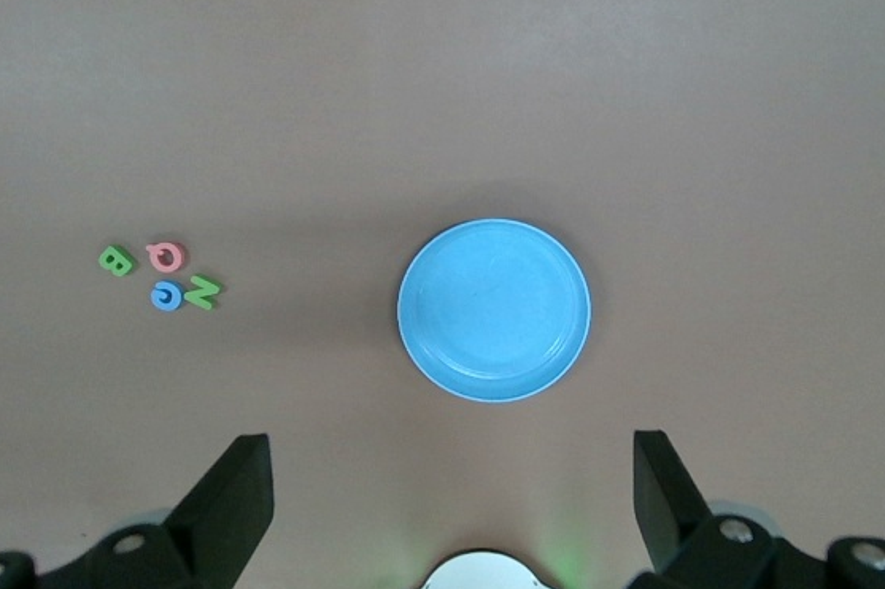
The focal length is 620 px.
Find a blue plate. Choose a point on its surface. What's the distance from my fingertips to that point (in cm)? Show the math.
Where the fingertips would meet: at (452, 443), depth ≈ 16.4 cm
Blue plate: at (493, 308), depth ≈ 64.8 cm
Ahead = object depth - fingertip depth = 64.8 - 16.4 = 48.4 cm
Right of the fingertips ≈ 1.1 cm
Down from the fingertips ≈ 3.4 cm
Distance = √(ahead² + right² + down²) = √(48.4² + 1.1² + 3.4²) = 48.5 cm
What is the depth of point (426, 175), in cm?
62.7
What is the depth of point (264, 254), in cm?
64.2
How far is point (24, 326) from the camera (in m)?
0.658
